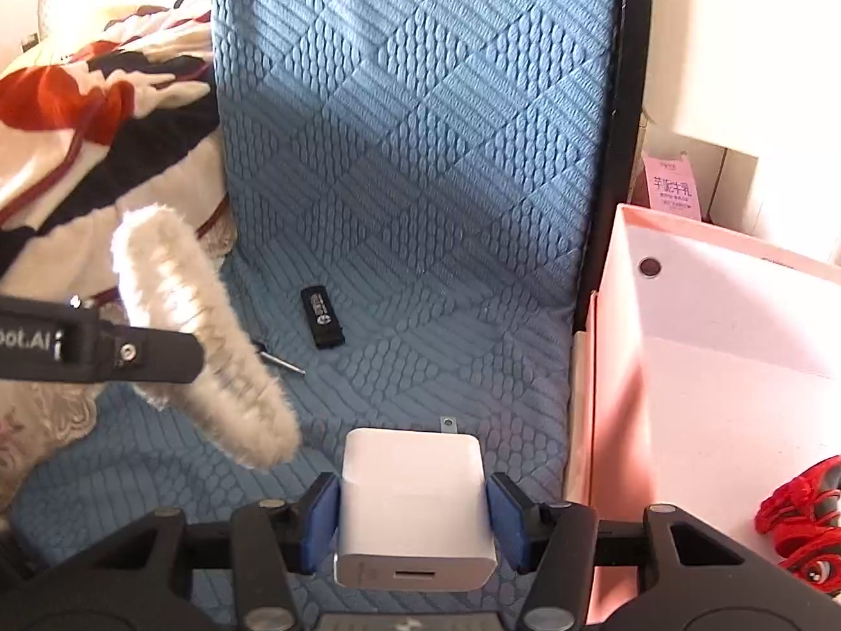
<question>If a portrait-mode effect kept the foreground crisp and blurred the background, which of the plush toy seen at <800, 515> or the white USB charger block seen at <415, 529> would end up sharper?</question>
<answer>the white USB charger block</answer>
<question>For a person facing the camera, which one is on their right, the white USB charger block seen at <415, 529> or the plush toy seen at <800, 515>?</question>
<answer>the white USB charger block</answer>
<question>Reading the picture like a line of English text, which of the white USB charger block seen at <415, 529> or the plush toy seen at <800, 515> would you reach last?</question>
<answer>the plush toy</answer>
